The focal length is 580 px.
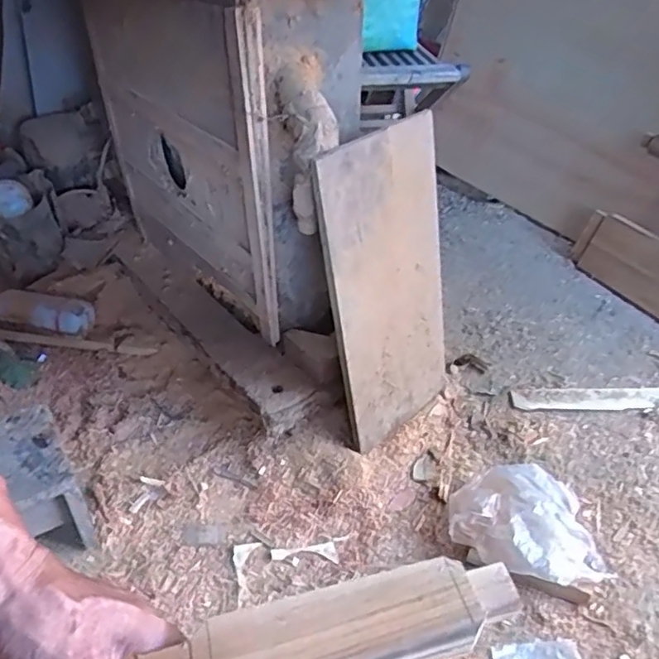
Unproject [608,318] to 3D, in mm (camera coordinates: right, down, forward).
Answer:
(659, -26, 1362)

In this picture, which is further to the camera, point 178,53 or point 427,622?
point 178,53

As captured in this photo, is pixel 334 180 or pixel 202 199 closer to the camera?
pixel 334 180

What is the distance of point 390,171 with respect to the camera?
0.887 m

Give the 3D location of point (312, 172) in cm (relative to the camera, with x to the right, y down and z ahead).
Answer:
(-2.3, -21.7, 79.7)

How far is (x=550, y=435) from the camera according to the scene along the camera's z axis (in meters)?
1.109

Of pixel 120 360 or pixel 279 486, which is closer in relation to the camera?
pixel 279 486

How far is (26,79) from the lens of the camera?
149.6 cm

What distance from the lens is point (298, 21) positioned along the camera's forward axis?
2.630 feet

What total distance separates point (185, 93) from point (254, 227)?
0.249 metres

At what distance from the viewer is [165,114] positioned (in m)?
1.000

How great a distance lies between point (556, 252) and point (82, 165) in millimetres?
1318

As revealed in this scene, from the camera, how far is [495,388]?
47.78 inches

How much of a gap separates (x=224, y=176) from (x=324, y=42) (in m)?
0.250

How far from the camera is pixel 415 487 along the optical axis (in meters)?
1.014

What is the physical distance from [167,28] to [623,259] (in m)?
1.157

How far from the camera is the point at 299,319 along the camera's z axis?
106.9 cm

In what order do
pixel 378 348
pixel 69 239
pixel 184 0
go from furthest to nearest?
pixel 69 239
pixel 378 348
pixel 184 0

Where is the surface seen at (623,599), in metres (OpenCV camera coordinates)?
(0.451, 0.414, 0.882)

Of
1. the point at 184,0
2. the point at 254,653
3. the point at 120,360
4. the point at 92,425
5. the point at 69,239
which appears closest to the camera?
the point at 254,653

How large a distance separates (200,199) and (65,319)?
1.417 ft

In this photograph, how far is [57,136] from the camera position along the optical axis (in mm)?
1516

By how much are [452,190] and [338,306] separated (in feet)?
4.344
